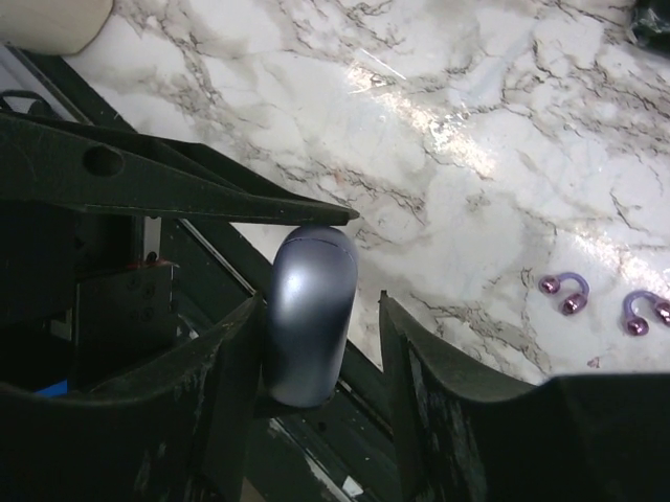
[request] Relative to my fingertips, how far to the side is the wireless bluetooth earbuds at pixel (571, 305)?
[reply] 15.4 cm to the right or so.
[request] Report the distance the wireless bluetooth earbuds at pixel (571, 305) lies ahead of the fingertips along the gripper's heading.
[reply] About 5.9 cm.
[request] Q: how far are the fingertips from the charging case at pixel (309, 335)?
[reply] Around 2.8 cm, I'd say.
